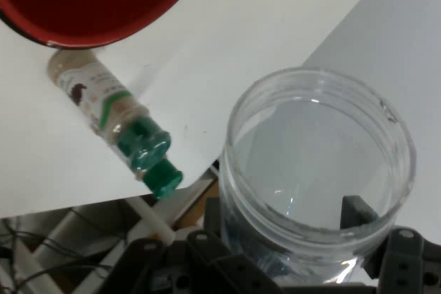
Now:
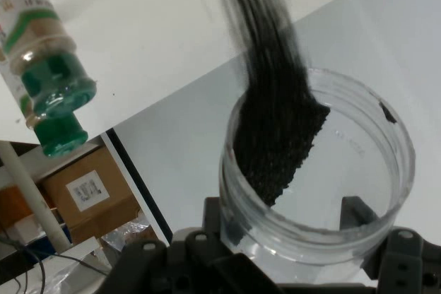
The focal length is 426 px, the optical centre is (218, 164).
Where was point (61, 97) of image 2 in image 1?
[146, 151]
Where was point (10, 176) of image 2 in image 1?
[148, 226]
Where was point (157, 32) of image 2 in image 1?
[222, 69]
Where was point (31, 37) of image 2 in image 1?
[115, 114]
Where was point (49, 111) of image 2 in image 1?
[142, 164]
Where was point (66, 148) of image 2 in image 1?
[169, 189]
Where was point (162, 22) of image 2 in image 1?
[222, 59]
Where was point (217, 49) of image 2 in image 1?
[284, 62]
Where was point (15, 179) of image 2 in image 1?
[152, 227]
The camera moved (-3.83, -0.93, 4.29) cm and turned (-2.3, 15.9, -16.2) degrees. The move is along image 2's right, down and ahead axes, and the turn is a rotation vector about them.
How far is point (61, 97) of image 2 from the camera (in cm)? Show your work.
Match in image 1: (146, 151)
Lens distortion: small
Without the rotation = (146, 151) rotated by (2.3, -15.9, 16.2) degrees = (26, 93)
Parallax in x = 26 - 61 = -35 px
Pixels from centre = 26 - 218 = -192 px
Depth = (focal length * move right - pixels from centre * move ahead) / parallax = (426 * (-3.83) - (-192) * 4.29) / (-35) = (-1631.58 - (-823.68)) / (-35) = -807.9 / (-35) = 23.1 cm
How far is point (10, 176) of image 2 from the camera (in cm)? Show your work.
Match in image 1: (148, 226)
Lens distortion: small
Without the rotation = (148, 226) rotated by (2.3, -15.9, 16.2) degrees = (5, 172)
Parallax in x = 5 - 10 = -5 px, too small to triangulate
Estimated depth ≈ 113.6 cm
